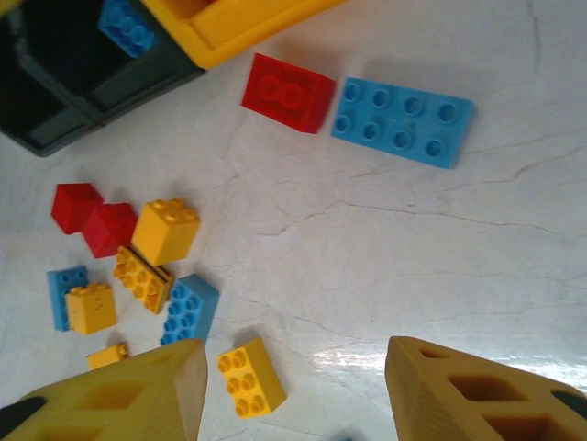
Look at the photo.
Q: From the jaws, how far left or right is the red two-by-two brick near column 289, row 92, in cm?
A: Probably 0.2 centimetres left.
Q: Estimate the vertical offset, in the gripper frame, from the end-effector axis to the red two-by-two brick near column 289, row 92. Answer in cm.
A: The up/down offset of the red two-by-two brick near column 289, row 92 from the tool axis, in the end effector's frame, is 4.8 centimetres up.
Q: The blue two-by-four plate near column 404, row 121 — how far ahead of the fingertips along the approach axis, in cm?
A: 10.7 centimetres along the approach axis.
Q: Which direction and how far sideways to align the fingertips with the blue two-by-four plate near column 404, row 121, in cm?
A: For the blue two-by-four plate near column 404, row 121: 5.3 centimetres right.
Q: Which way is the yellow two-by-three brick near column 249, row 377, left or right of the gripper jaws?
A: Going by the photo, left.
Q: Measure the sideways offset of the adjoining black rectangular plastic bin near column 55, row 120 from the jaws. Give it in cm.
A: Best guess: 20.7 centimetres left.
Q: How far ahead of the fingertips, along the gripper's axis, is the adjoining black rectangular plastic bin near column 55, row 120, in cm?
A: 24.9 centimetres in the pointing direction.
